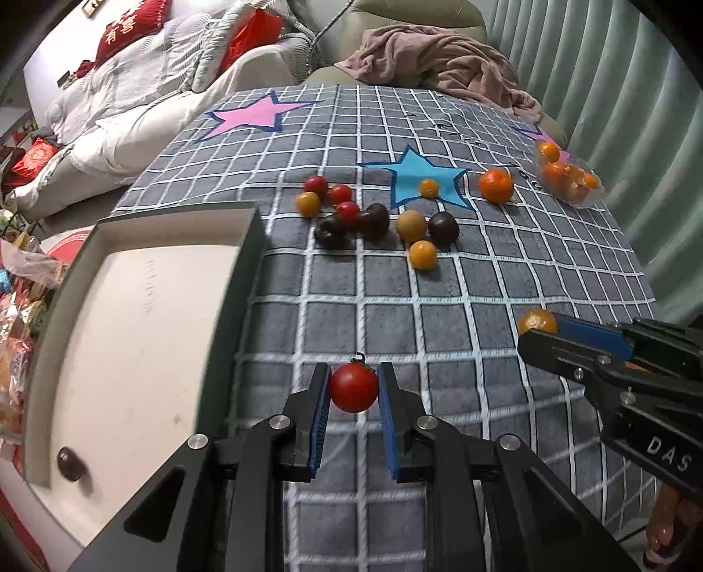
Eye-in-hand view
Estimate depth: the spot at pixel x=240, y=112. The spot at pixel x=240, y=112 sits about 37.7 centimeters away.
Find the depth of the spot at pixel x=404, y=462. Somewhere near 6.8 centimeters.
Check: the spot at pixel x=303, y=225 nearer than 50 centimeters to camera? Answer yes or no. yes
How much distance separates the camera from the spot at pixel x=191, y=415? About 13.8 centimeters.
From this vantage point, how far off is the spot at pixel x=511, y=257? That's 21.6 centimeters.
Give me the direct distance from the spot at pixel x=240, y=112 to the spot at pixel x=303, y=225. About 36.1 centimeters.
